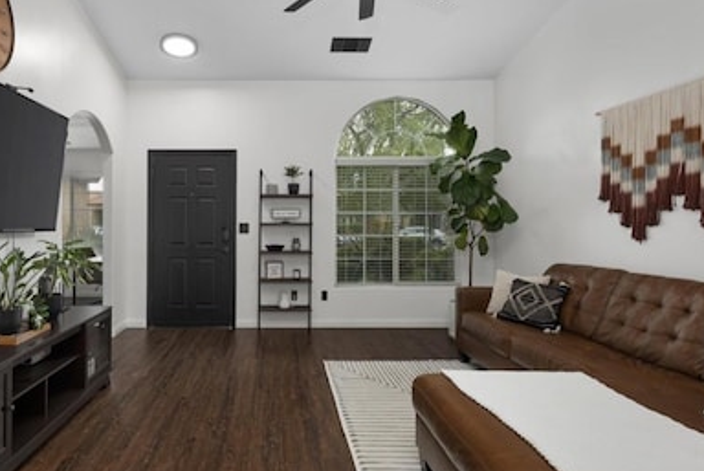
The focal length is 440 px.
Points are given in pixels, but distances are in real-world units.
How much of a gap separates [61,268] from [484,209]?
4.00 m

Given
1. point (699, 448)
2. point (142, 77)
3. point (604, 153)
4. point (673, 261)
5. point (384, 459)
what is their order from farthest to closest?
point (142, 77), point (604, 153), point (673, 261), point (384, 459), point (699, 448)

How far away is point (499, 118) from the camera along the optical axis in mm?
5571

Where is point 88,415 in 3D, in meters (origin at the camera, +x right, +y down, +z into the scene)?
(-1.72, 1.16, 2.64)

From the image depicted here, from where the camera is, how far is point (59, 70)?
3.21 metres

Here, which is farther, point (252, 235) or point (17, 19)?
point (252, 235)

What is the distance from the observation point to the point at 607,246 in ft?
12.7

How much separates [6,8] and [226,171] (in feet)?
9.06

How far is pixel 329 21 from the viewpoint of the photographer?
420cm

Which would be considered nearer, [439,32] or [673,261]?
[673,261]

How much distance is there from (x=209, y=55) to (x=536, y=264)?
406cm

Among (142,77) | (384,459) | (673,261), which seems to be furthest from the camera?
(142,77)

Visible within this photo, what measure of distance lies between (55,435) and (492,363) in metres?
3.02

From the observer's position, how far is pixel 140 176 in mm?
4877

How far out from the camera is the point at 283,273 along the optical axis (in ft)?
17.0

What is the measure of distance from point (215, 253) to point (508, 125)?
372cm

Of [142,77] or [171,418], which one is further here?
[142,77]

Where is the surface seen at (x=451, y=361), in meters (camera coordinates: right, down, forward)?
(0.83, 1.12, 4.17)

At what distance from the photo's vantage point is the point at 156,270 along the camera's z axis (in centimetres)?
495

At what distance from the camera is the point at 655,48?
335cm

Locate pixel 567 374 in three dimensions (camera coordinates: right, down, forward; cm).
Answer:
(103, 69, 242)

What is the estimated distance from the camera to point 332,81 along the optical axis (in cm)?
529

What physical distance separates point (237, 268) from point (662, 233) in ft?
12.7
